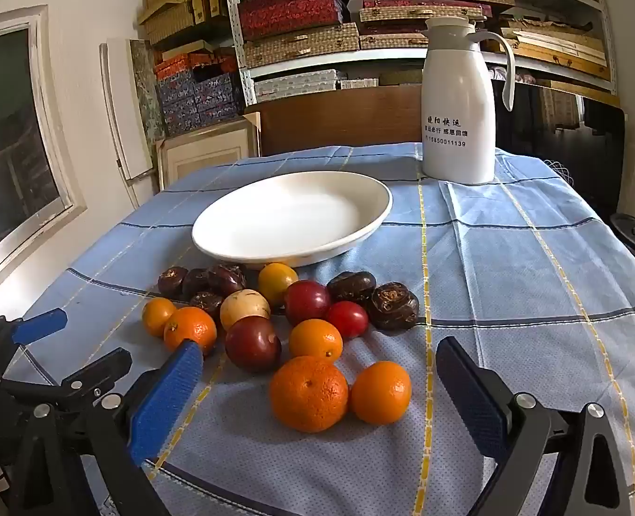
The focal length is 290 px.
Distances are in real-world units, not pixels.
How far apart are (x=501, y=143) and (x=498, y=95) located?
0.218 metres

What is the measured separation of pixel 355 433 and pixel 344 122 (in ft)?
4.058

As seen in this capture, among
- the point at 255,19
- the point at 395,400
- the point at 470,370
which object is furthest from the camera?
the point at 255,19

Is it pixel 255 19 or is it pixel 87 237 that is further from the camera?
pixel 87 237

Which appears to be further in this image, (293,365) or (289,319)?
(289,319)

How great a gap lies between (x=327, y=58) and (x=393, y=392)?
130.2 centimetres

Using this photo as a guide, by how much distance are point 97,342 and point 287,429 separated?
23.7 cm

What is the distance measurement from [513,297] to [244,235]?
1.050 ft

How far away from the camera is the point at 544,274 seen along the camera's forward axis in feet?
0.740

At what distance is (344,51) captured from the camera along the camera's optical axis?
1008 millimetres

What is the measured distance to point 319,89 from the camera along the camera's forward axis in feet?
3.815

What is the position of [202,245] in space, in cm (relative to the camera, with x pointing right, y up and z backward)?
(-13.0, 1.4, -31.1)

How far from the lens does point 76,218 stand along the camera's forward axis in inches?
39.32

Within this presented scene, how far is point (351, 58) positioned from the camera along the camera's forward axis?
1024mm

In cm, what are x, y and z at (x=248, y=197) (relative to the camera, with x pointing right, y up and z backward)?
(-10.8, 9.6, -44.1)

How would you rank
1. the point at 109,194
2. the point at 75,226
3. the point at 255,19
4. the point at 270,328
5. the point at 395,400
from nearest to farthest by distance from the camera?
the point at 395,400 → the point at 270,328 → the point at 255,19 → the point at 75,226 → the point at 109,194

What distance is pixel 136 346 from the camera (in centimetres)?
23.2

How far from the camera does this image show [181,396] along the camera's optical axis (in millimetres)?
86

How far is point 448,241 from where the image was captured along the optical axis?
0.990ft

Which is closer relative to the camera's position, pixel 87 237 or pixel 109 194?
pixel 87 237

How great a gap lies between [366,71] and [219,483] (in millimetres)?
1451

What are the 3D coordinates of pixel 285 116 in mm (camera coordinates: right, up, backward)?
(-150, 648, -1213)

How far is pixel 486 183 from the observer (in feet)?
1.405
